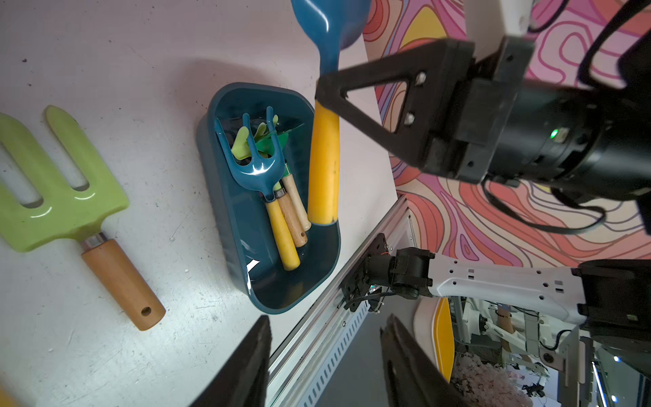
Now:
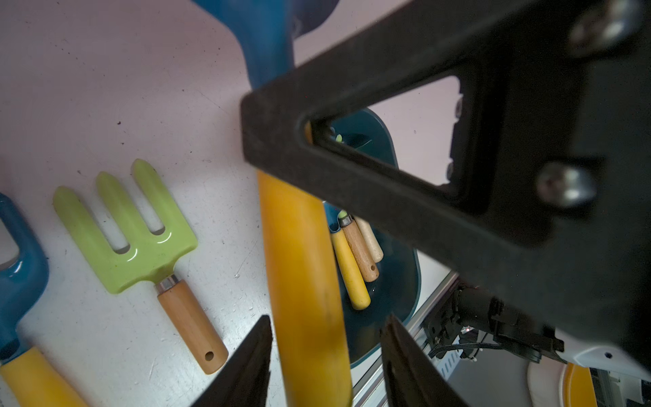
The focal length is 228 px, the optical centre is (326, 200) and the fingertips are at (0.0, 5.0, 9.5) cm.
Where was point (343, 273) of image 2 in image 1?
[277, 238]
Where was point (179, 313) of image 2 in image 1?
[110, 270]
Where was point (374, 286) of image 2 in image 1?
[303, 250]
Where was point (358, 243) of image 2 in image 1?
[290, 212]
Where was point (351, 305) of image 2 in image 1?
[282, 267]
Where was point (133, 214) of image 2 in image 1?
[47, 167]
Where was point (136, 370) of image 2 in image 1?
[51, 336]
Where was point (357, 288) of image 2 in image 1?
[289, 252]
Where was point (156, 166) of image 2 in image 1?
[77, 117]
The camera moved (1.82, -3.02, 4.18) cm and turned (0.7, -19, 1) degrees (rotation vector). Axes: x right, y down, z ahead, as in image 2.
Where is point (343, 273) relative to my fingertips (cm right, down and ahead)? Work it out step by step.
In image 1: (277, 238)
Lens distortion: small, but non-square pixels can throw off triangulation
Estimated depth ≈ 28.2 cm
Right of the camera ≈ 2.2 cm
Down from the camera ≈ 8.5 cm
Offset = (right, down, depth) − fingertips = (2.2, 8.5, 28.2) − (0.0, 5.0, 9.5) = (2.2, 3.5, 18.7) cm
Between the fingers? no
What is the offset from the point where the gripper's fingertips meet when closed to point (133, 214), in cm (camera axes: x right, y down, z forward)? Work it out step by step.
In image 1: (47, 167)
Lens distortion: small
With the camera's turn undone = (47, 167) rotated by (-0.7, 19, -1) degrees = (185, 181)
Shift in x = 185 − 133 = 52 px
Pixels from centre = 185 − 326 = -141 px
Depth = (focal length × move right − pixels from centre × move ahead) ÷ shift = (228 × 1.82 − (-141) × 4.18) ÷ 52 = (414.96 − (-589.38)) ÷ 52 = 1004.34 ÷ 52 = 19.3 cm
Right of the camera = (x − centre x) × depth ÷ focal length = (133 − 326) × 19.3 ÷ 228 = -16.3 cm
Down from the camera = (y − centre y) × depth ÷ focal length = (214 − 200) × 19.3 ÷ 228 = 1.2 cm
Offset = (right, down, depth) − fingertips = (-16.3, 1.2, 19.3) − (0.0, 5.0, 9.5) = (-16.3, -3.8, 9.8) cm
Between the fingers? no
